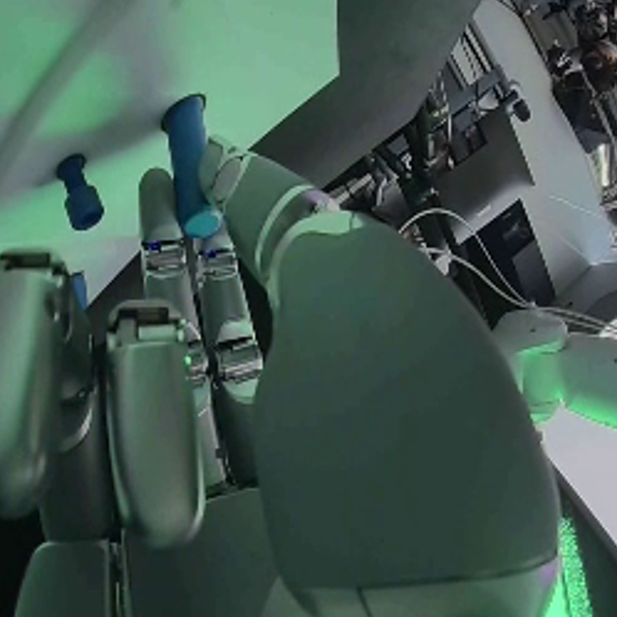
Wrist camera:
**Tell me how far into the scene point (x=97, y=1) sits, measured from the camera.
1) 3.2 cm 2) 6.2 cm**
2)

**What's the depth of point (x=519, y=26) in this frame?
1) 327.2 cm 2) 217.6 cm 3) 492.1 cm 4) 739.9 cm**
2)

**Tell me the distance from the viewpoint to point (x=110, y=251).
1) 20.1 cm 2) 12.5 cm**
1)

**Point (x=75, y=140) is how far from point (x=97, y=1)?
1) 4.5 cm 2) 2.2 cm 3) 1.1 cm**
1)

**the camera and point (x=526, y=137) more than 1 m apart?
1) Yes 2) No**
1)

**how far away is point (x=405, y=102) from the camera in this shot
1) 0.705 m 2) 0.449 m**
2)

